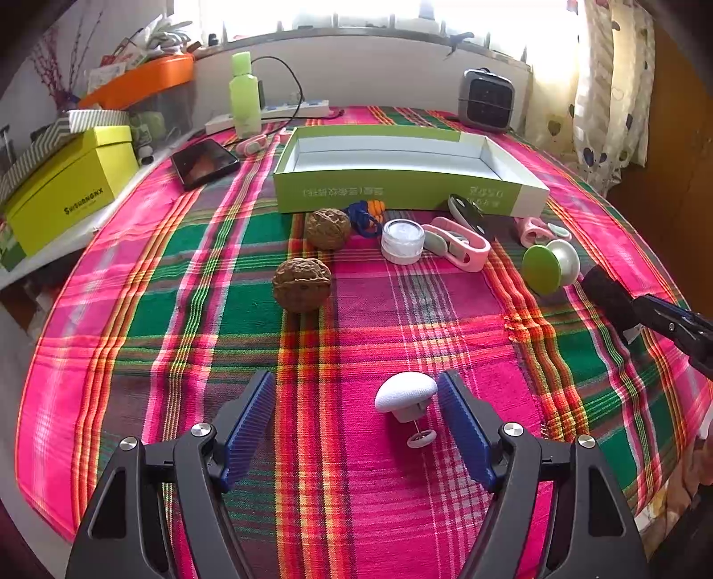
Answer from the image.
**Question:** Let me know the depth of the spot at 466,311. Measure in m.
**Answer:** around 0.149 m

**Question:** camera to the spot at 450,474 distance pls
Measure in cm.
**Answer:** around 9.4 cm

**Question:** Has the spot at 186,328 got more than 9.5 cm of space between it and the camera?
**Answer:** yes

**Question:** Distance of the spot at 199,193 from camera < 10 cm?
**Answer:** no

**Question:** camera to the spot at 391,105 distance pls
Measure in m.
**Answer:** around 0.588 m

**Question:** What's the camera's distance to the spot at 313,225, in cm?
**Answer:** around 16.8 cm

